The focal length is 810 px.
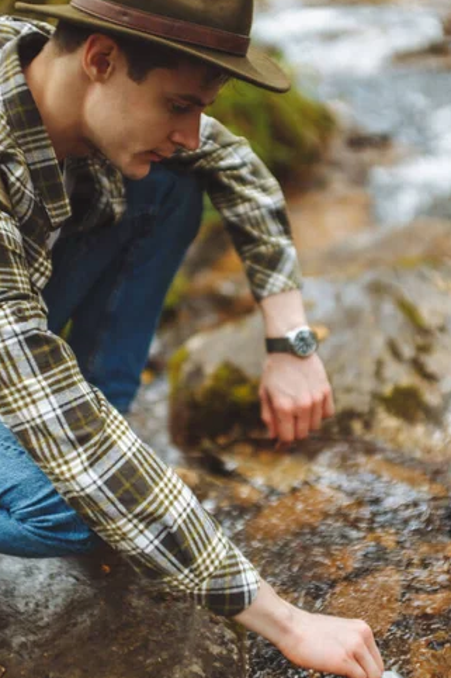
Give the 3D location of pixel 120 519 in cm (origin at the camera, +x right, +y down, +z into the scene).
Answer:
(-20, 34, 151)

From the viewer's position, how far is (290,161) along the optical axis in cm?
540

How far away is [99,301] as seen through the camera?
2431mm

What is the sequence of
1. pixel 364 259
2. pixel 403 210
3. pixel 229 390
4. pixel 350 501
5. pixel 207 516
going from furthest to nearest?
pixel 403 210, pixel 364 259, pixel 229 390, pixel 350 501, pixel 207 516

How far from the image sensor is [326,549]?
2249 millimetres

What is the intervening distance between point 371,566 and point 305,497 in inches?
15.9

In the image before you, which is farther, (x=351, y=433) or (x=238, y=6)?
(x=351, y=433)

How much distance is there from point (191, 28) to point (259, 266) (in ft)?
2.96

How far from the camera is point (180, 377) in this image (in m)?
3.09

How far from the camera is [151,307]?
254 cm

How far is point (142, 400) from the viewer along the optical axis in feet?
11.0

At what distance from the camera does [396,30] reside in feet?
30.1

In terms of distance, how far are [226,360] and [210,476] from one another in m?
0.49

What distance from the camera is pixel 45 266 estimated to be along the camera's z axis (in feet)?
5.96

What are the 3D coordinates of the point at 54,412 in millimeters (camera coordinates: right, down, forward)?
(-315, 136, 1495)

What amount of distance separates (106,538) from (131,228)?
40.1 inches

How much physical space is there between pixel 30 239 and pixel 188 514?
0.69 metres

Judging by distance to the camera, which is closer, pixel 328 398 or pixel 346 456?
pixel 328 398

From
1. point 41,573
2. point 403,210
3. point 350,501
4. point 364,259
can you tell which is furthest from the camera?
point 403,210

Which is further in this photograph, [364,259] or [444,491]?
[364,259]

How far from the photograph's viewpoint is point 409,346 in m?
3.02

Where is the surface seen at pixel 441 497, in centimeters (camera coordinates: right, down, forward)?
(66, 48, 245)

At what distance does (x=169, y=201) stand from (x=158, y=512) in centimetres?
111
